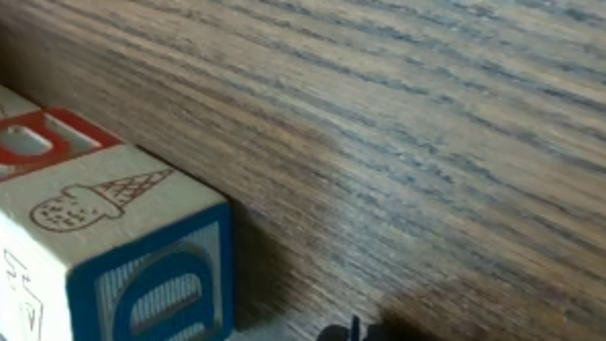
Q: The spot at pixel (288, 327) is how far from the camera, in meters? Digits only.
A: 0.114
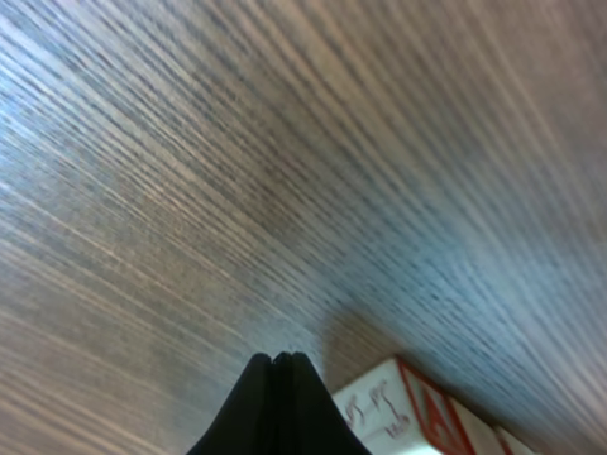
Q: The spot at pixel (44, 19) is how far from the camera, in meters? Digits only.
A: 0.074
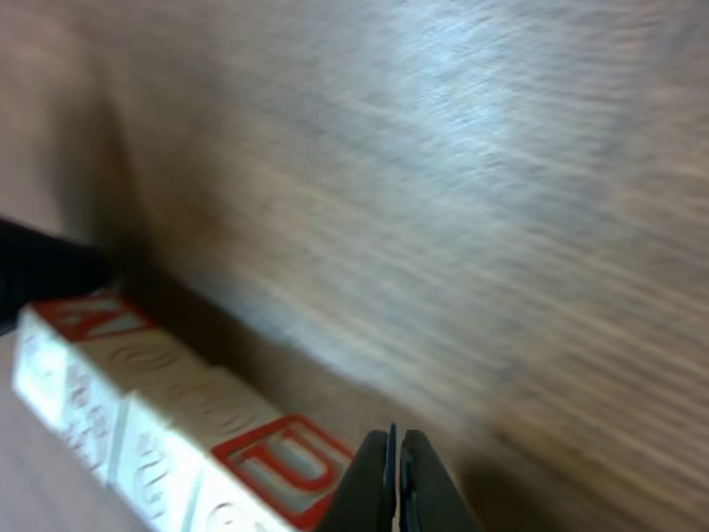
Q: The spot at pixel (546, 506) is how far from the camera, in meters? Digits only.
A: 0.098
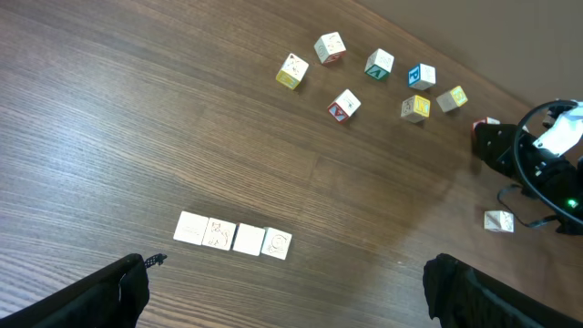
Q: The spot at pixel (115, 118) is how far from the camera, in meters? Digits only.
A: 0.334
